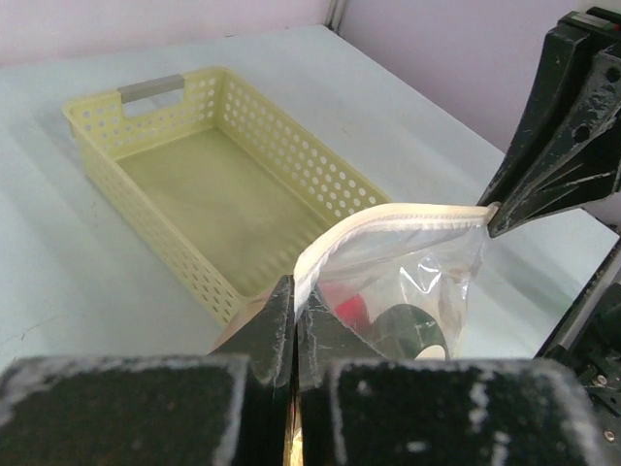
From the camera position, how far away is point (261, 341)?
0.09 metres

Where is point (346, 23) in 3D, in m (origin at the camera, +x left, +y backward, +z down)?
(-0.081, -0.937, -0.471)

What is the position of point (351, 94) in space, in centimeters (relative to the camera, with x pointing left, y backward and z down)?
(-7.2, -73.8, -24.4)

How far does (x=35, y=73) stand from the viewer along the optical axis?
55.3cm

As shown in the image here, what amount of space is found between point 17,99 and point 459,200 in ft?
1.99

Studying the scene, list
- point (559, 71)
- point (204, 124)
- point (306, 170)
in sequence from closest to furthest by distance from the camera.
point (559, 71) → point (306, 170) → point (204, 124)

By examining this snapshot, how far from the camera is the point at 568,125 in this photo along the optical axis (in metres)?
0.24

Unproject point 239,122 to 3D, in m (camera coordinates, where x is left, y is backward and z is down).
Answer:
(0.094, -0.547, -0.145)

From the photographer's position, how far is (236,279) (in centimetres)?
42.4

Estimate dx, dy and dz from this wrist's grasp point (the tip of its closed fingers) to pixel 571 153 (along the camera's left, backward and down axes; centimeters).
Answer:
(-15.4, -9.2, -6.5)

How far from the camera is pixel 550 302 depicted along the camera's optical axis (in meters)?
0.52

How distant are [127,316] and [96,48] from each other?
17.92 inches

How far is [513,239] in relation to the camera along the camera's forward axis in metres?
0.59

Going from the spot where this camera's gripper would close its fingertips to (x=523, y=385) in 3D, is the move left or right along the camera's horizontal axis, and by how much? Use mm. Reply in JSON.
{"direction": "right", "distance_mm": 21}

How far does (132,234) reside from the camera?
0.43 meters

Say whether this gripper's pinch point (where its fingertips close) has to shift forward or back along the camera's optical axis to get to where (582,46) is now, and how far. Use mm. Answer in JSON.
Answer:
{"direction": "forward", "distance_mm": 77}

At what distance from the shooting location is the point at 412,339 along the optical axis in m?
0.23

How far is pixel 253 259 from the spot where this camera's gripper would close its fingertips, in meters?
0.30

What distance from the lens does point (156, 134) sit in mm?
511

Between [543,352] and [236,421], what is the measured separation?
525mm

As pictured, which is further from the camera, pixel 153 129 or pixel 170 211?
pixel 153 129

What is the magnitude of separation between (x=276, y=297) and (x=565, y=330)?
19.53 inches

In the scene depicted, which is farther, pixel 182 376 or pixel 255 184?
pixel 255 184

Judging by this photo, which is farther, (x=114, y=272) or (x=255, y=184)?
(x=255, y=184)

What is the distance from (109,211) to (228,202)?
0.423 feet

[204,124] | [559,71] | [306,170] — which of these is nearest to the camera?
[559,71]

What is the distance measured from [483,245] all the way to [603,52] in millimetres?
125
